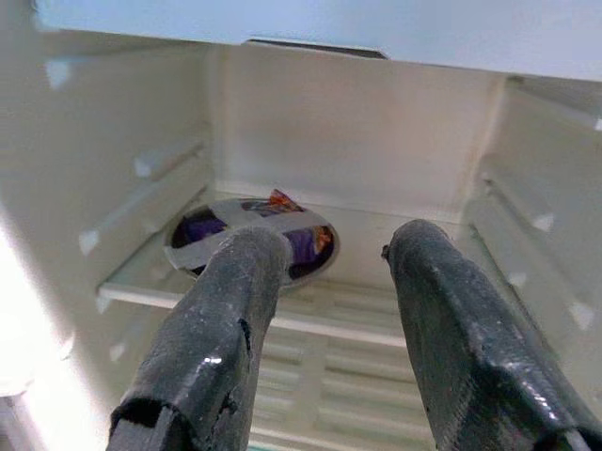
Question: How far into the scene is the point at (x=288, y=222), counting from the camera (cm)?
Answer: 36.6

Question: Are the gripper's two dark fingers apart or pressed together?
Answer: The two fingers are apart, with a gap between them.

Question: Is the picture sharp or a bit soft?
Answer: A bit soft and grainy

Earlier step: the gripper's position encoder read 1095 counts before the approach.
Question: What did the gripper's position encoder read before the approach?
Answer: 1095 counts

Question: Which object has the greater depth, the spot at pixel (x=427, y=313) or the spot at pixel (x=552, y=300)?
Answer: spot at pixel (x=552, y=300)

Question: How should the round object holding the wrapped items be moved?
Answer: Keep it level so nothing spills

Question: delta depth the spot at pixel (x=509, y=95) vs the spot at pixel (x=45, y=402) (cm)?
Answer: 14.5

